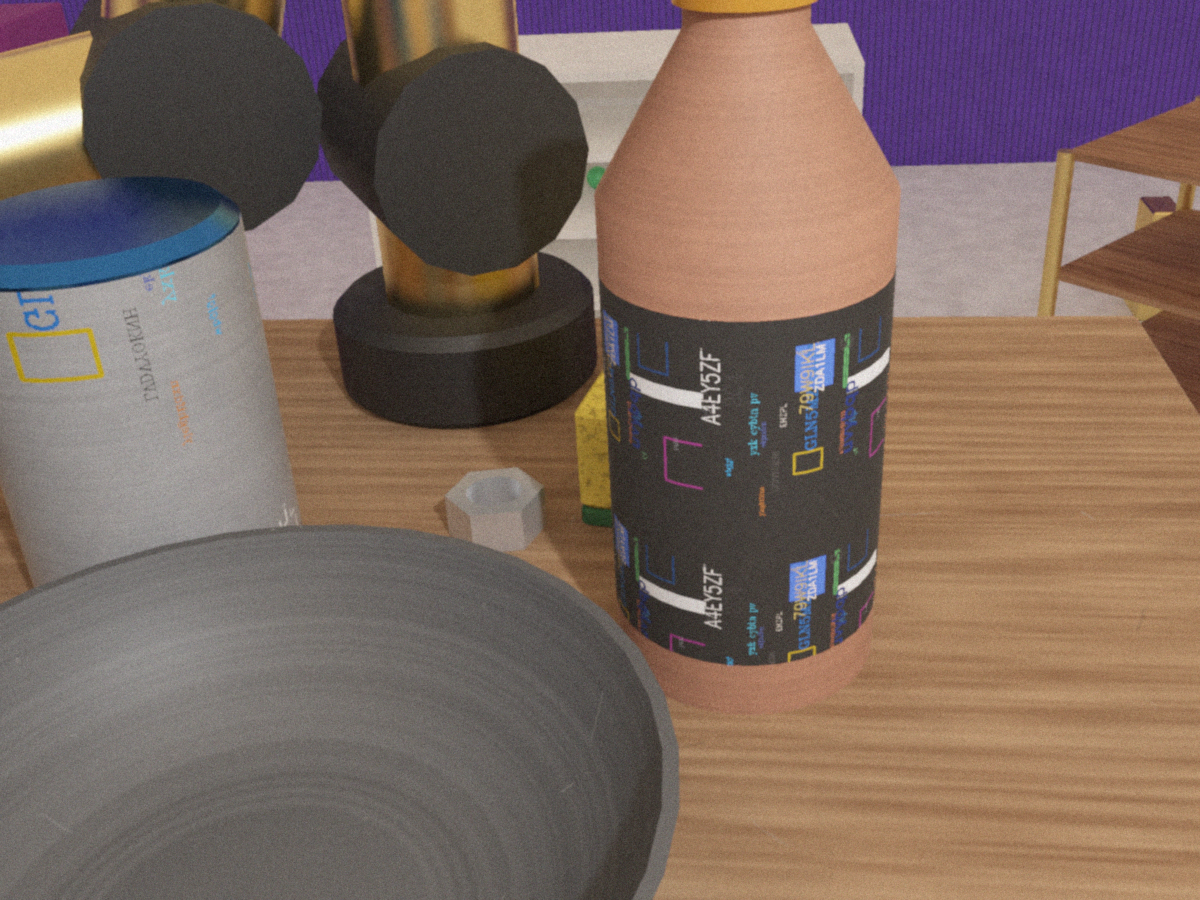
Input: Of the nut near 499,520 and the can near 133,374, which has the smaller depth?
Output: the can
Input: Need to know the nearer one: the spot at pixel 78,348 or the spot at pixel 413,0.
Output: the spot at pixel 78,348
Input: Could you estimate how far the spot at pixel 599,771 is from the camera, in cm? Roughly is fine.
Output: ~25 cm
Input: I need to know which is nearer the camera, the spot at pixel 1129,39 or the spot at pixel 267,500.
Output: the spot at pixel 267,500
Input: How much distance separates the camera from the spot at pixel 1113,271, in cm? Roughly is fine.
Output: ~147 cm
